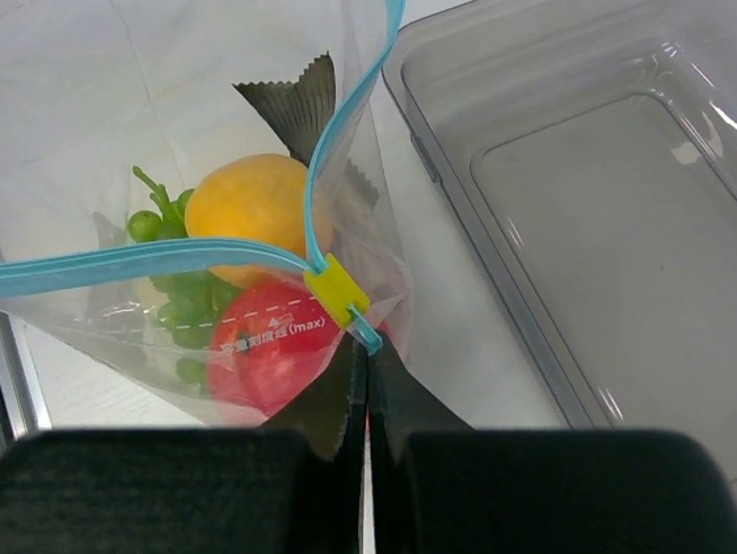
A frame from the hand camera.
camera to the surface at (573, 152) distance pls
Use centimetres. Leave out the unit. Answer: 41.3
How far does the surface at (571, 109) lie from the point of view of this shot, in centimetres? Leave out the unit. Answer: 42.7
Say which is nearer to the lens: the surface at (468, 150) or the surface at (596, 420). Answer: surface at (596, 420)
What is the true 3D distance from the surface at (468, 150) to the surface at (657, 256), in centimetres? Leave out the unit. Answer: 16.6
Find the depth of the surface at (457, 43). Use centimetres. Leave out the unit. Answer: 36.5
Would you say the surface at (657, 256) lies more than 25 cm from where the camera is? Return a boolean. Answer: True
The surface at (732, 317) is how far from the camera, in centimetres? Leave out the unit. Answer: 36.7
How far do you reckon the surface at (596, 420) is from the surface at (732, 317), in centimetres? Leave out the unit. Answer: 13.2
